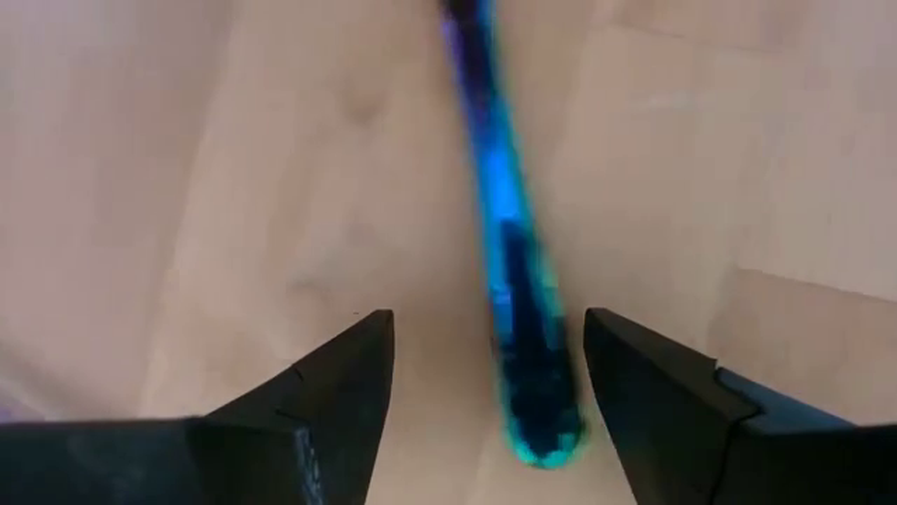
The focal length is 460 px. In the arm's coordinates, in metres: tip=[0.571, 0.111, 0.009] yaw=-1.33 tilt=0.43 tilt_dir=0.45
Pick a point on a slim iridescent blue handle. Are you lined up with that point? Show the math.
Slim iridescent blue handle: at (537, 380)
Where the gripper would land: (494, 333)
Offset right in the picture ≈ 0.010 m
Offset up in the picture ≈ -0.012 m
Picture right, in the arm's axes = (cos(yaw), sin(yaw)) = (cos(-1.33), sin(-1.33)) = (0.238, -0.971)
Picture up, in the arm's axes = (-sin(yaw), cos(yaw)) = (0.971, 0.238)
Move = offset right · picture right + offset up · picture up = 0.010 · (0.238, -0.971) + (-0.012) · (0.971, 0.238) = (-0.009, -0.013) m
Target = tip + move = (0.571, 0.111) + (-0.009, -0.013) = (0.562, 0.098) m
Length of the move = √((-0.009)² + (-0.013)²) = 0.016 m
Lined up (within 0.02 m)? 0.016 < 0.02, so yes
